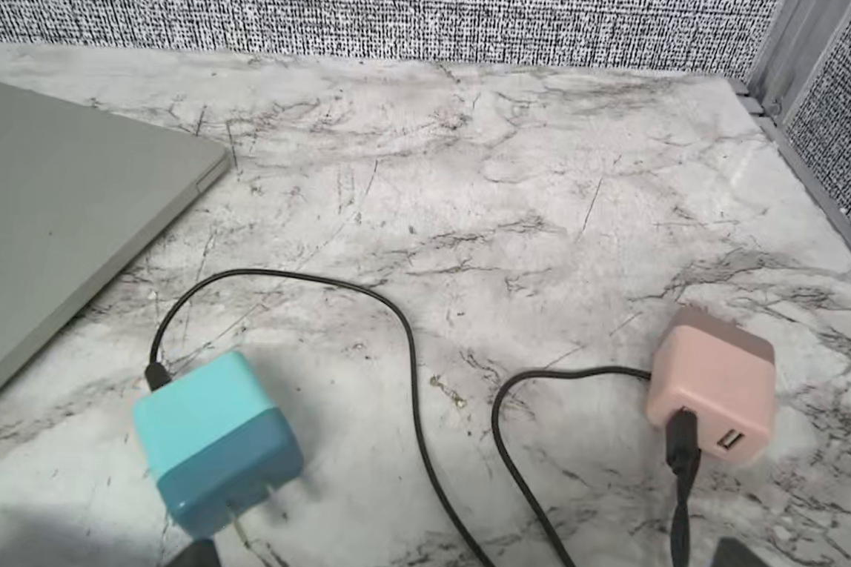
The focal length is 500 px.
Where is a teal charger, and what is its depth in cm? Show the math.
Position in the image: (212, 428)
Edges: (170, 381), (253, 505)
Span in the image = sqrt((253 - 170)**2 + (505 - 381)**2) = 149 px
True span ~ 5.0 cm
Distance = focal length * true span / span in the image = 500 * 5.0 / 149 = 16.8 cm
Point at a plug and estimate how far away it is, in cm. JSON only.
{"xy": [716, 373], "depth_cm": 19.3}
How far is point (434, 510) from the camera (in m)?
0.184
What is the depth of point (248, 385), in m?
0.177
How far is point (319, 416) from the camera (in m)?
0.207
